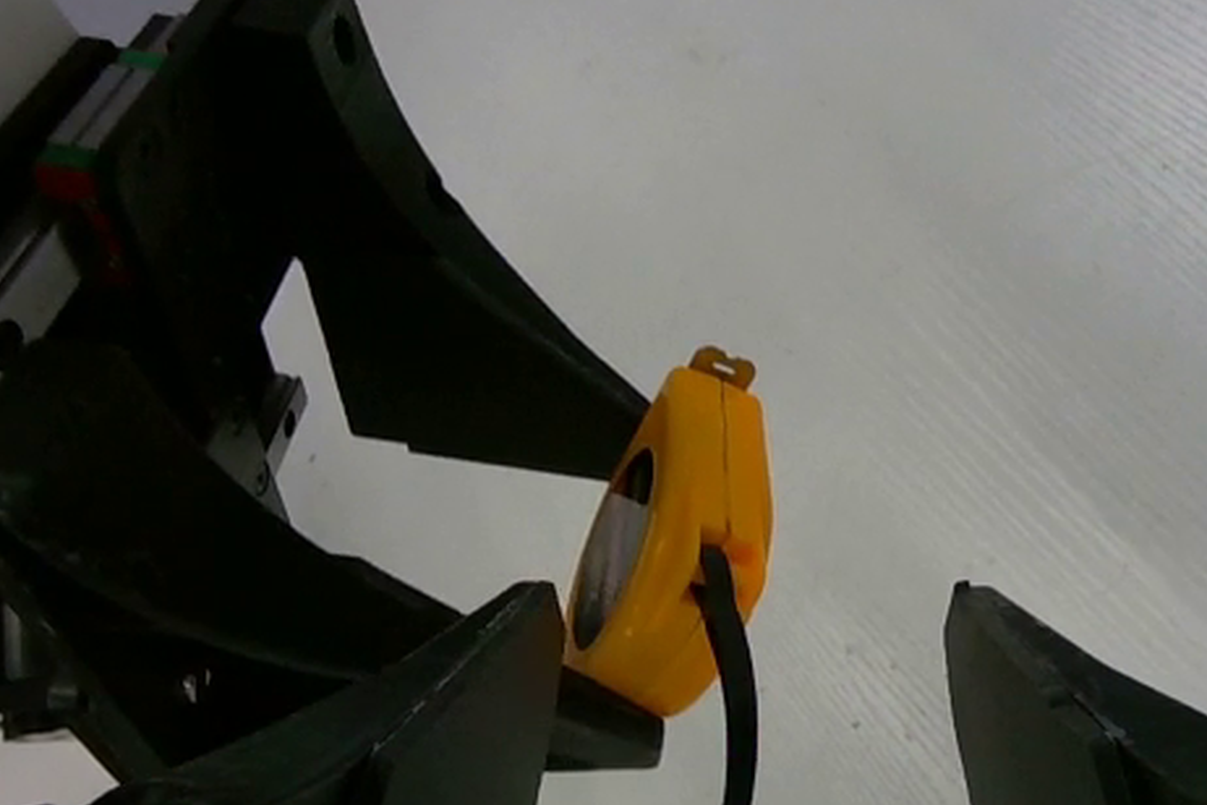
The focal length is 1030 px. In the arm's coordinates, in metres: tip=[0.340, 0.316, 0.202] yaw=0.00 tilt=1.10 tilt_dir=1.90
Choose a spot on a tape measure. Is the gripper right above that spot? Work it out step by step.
Tape measure: pixel (680, 531)
Where the gripper would land: (1102, 607)
Gap right in the picture: about -0.021 m
Gap up in the picture: about 0.013 m
Picture right, in the arm's axes = (cos(yaw), sin(yaw)) = (cos(0.00), sin(0.00)) = (1.000, 0.000)
Picture up, in the arm's axes = (-sin(yaw), cos(yaw)) = (0.000, 1.000)
Move = gap right * picture right + gap up * picture up = -0.021 * (1.000, 0.000) + 0.013 * (0.000, 1.000) = (-0.021, 0.013) m
Goal = tip + move = (0.340, 0.316) + (-0.021, 0.013) = (0.319, 0.329) m
Length of the move = sqrt((-0.021)^2 + 0.013^2) = 0.025 m
Lined up (within 0.02 m)? 0.025 >= 0.02, so no
